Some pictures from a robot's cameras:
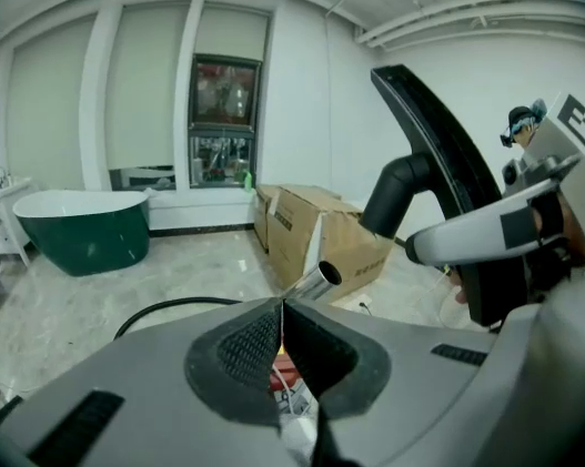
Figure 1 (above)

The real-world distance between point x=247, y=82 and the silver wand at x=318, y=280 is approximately 2.10m.
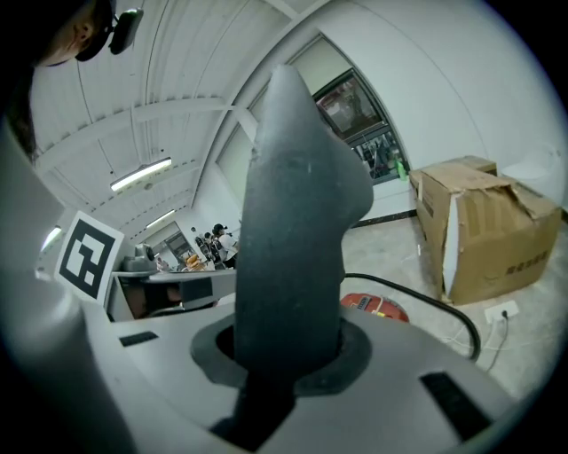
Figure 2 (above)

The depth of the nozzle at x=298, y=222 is 0.06m.
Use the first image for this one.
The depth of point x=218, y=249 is 1.44m.
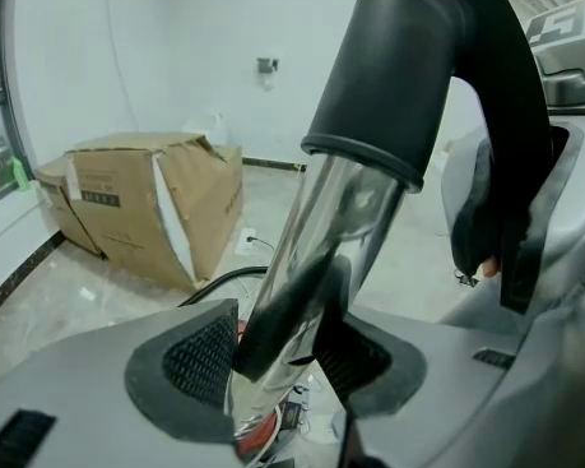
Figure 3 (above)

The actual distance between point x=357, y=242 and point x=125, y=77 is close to 1.95m.
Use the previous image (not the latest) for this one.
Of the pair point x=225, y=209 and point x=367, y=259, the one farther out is point x=225, y=209.
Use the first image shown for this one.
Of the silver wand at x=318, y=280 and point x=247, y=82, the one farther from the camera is point x=247, y=82.
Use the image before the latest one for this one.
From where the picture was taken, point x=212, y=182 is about 3.32m away.
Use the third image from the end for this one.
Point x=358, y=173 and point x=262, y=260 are 1.65m apart.
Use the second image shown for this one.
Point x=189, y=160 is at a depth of 2.68m.
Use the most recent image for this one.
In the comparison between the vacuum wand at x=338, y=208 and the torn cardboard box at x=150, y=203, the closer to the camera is the vacuum wand.
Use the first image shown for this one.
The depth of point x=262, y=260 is 1.42m.
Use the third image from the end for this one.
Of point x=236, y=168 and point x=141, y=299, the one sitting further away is point x=236, y=168.
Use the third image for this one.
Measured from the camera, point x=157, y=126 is 1.40m away.
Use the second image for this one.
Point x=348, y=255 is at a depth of 1.34m.
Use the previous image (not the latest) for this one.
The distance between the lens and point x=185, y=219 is 4.79m.
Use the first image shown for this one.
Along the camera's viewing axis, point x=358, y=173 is 2.07m out.
